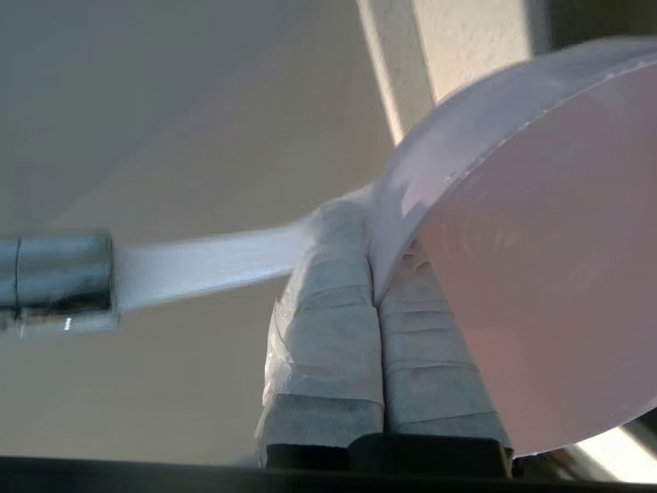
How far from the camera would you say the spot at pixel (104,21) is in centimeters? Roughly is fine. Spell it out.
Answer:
Thirty-eight centimetres
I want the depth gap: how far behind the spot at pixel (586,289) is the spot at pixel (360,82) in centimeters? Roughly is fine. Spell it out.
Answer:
Twenty-six centimetres
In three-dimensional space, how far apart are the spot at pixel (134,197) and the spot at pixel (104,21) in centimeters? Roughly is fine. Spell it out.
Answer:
Sixteen centimetres
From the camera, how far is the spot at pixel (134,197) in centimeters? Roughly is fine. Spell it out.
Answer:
Forty-three centimetres
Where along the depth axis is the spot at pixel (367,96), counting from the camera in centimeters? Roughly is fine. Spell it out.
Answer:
Forty-six centimetres
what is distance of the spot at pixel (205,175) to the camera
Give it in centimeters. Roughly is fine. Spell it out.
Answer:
Forty-four centimetres
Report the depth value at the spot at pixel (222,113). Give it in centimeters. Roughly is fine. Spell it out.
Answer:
Forty-three centimetres
